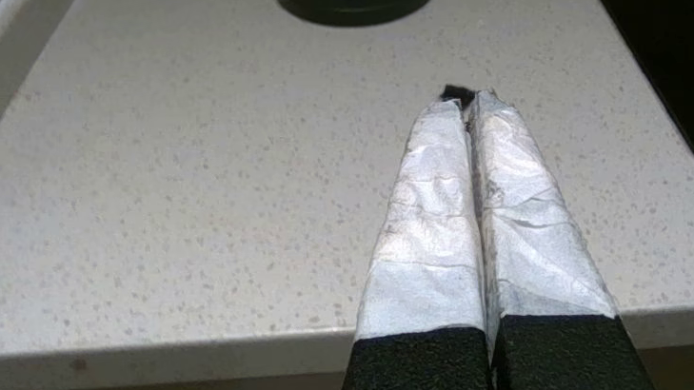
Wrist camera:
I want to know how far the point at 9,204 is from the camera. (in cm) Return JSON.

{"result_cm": 38.1}

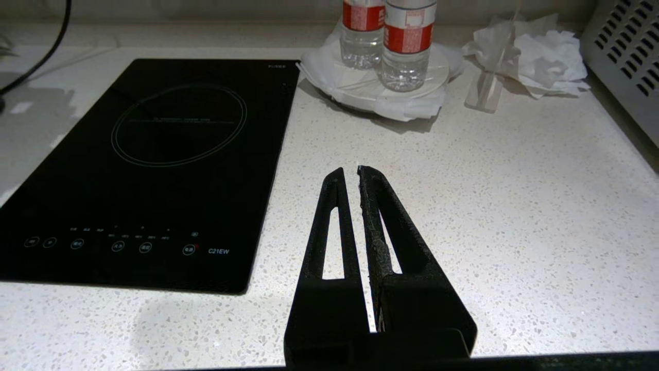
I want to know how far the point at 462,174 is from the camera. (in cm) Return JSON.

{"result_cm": 40.8}

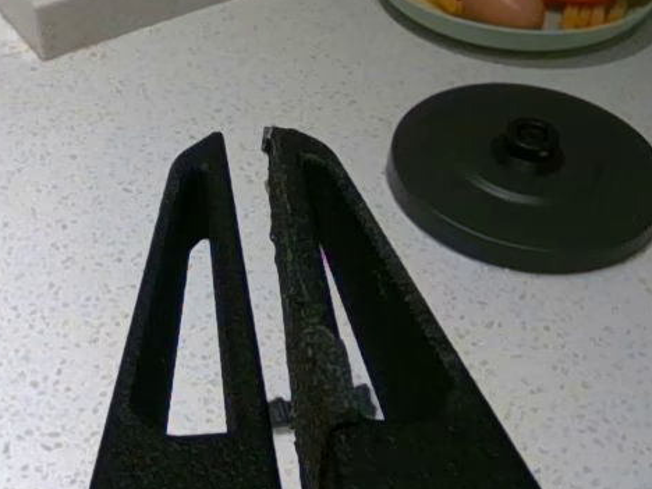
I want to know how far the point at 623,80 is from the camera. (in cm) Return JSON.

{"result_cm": 56.7}

